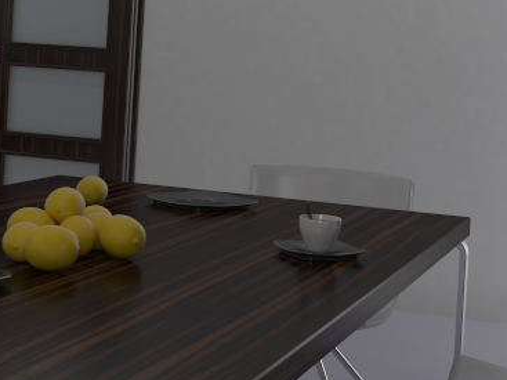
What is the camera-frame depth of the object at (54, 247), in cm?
203.9
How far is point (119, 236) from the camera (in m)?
2.15
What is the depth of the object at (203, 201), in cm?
293.1
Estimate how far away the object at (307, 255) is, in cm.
234.0
